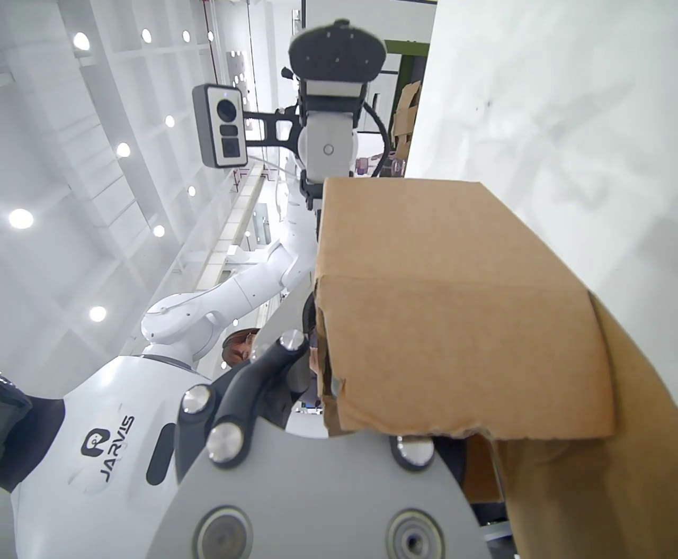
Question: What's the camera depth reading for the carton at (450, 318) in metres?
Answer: It's roughly 0.07 metres from the lens.

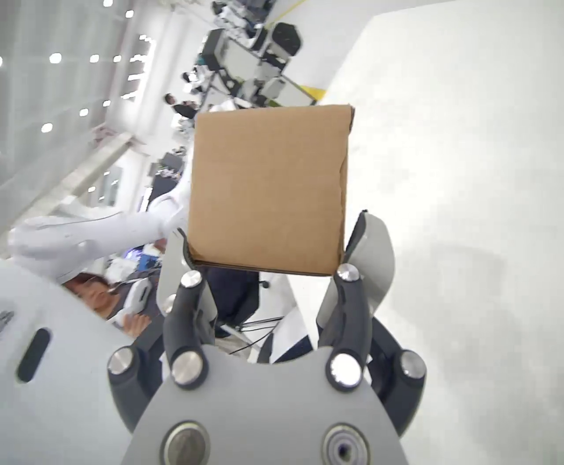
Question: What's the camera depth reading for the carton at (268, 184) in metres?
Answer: It's roughly 0.10 metres from the lens.

